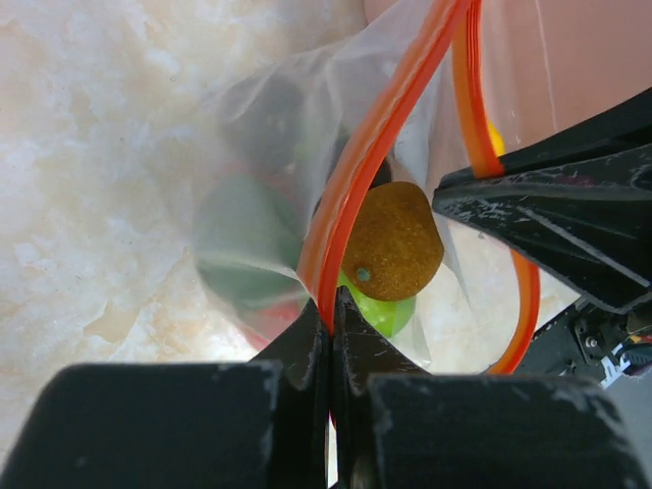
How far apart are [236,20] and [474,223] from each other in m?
0.29

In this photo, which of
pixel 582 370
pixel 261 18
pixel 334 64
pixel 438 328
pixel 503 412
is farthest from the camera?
pixel 582 370

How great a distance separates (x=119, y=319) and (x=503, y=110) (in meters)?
0.43

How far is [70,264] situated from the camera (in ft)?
0.98

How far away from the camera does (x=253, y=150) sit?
351 millimetres

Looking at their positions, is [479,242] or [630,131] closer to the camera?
[630,131]

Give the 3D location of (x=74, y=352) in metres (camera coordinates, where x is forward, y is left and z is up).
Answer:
(0.304, 0.198, -0.083)

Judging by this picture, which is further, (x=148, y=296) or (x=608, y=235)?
(x=148, y=296)

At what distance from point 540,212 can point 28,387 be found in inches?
14.10

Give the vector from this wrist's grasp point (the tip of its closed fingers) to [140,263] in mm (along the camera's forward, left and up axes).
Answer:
(168, 154, 4)

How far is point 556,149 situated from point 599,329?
1.556ft

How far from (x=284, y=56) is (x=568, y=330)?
455 millimetres

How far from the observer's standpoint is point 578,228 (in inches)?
5.16

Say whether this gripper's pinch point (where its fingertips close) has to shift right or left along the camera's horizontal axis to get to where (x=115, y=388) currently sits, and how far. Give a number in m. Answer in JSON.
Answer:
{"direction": "left", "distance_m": 0.019}

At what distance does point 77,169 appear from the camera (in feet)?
0.98

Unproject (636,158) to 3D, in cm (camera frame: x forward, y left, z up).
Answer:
(10.5, -8.1, 2.3)

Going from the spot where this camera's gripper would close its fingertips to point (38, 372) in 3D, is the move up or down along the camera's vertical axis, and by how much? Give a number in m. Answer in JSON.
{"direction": "down", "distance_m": 0.077}

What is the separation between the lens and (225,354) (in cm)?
34.5

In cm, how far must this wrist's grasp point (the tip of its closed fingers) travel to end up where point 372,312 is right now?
7.2

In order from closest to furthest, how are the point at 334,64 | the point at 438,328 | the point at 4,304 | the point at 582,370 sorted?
the point at 4,304 < the point at 334,64 < the point at 438,328 < the point at 582,370

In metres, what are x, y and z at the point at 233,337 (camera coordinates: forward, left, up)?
(0.347, 0.085, -0.081)

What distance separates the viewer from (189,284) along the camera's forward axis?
0.33m

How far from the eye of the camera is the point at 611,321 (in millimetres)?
502

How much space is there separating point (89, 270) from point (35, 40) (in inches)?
6.72

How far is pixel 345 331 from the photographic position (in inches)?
3.94

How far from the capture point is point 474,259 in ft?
1.43

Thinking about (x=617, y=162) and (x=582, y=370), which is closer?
(x=617, y=162)
